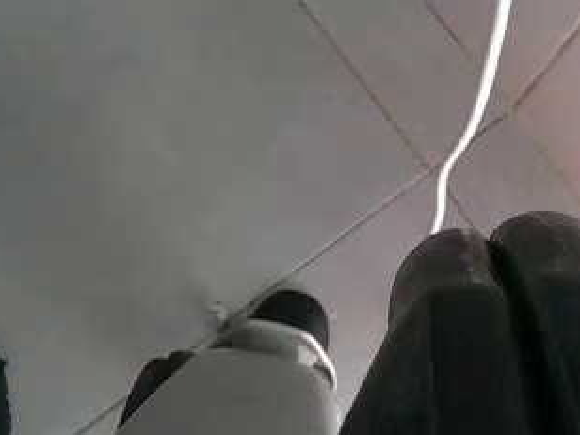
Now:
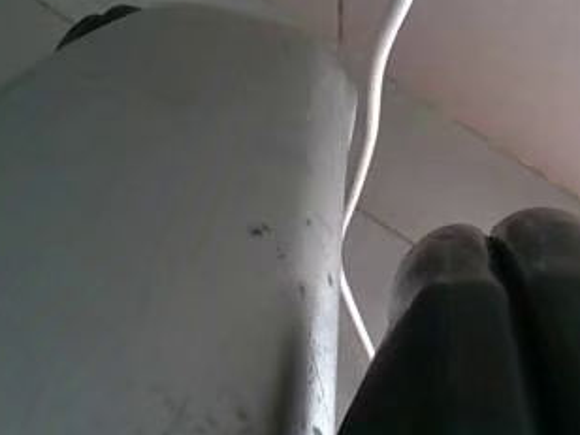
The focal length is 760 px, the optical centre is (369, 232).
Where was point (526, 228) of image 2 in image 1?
on the gripper
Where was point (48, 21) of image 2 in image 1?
[299, 18]
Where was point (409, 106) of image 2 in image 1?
[546, 174]
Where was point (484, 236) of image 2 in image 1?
on the gripper
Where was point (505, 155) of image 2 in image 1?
out of view
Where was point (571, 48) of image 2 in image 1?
out of view
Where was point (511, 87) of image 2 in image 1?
out of view
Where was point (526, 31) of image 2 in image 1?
out of view
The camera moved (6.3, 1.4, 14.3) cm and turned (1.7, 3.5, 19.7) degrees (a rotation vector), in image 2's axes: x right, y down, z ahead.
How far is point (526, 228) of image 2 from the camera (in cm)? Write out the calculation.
In image 1: it moves with the camera, so can't triangulate
Estimated depth ≈ 8.5 cm
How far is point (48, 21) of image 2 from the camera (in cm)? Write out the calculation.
In image 1: (299, 18)
Lens distortion: small
Without the rotation = (299, 18) rotated by (-1.7, -3.5, -19.7) degrees = (189, 84)
Disparity in x = 189 - 48 = 141 px
Pixels from centre = 189 - 369 = -180 px
Depth = (focal length · move right - pixels from centre · move ahead) / disparity = (760 · 6.3 - (-180) · 14.3) / 141 = (4788 - (-2574)) / 141 = 7362 / 141 = 52.2 cm
